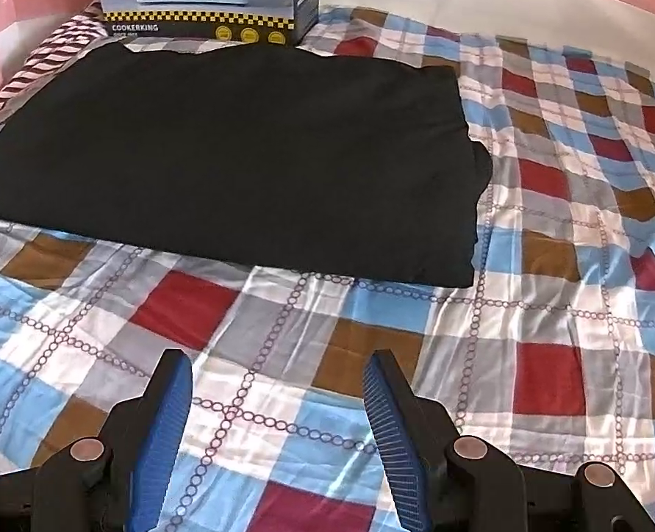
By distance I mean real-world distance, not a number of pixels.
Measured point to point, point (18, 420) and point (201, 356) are 152mm apart.
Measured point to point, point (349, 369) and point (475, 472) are 263mm apart.
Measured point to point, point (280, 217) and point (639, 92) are 817mm apart.
